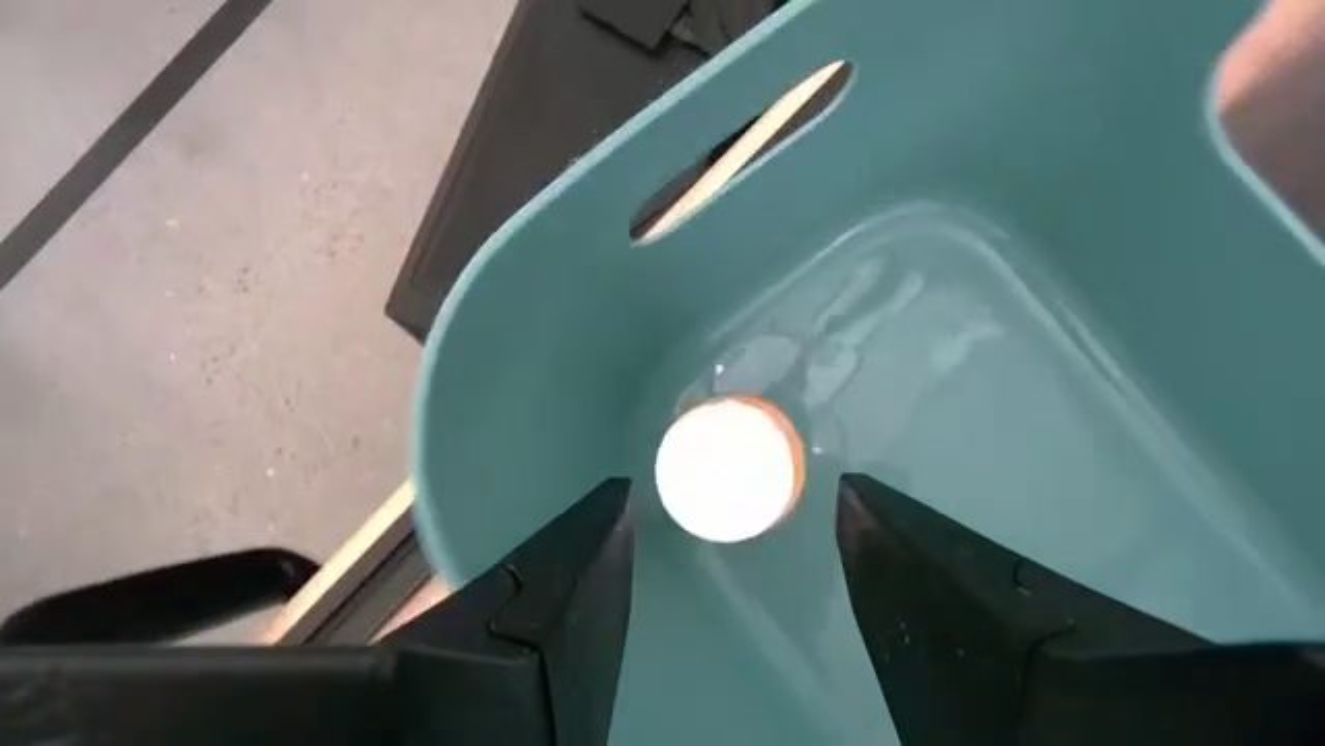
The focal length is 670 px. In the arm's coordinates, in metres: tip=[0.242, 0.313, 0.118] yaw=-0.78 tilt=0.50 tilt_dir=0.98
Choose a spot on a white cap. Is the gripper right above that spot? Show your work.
White cap: at (725, 471)
Going straight down, the gripper lands at: (731, 492)
Error right in the image ≈ -0.001 m
Error up in the image ≈ 0.005 m
Image right, in the arm's axes = (cos(yaw), sin(yaw)) = (cos(-0.78), sin(-0.78)) = (0.711, -0.703)
Image up, in the arm's axes = (-sin(yaw), cos(yaw)) = (0.703, 0.711)
Move = error right × image right + error up × image up = -0.001 × (0.711, -0.703) + 0.005 × (0.703, 0.711) = (0.003, 0.004) m
New position = tip + move = (0.242, 0.313) + (0.003, 0.004) = (0.245, 0.317) m
Distance to move = √(0.003² + 0.004²) = 0.005 m
Lined up (within 0.02 m)? 0.005 < 0.02, so yes
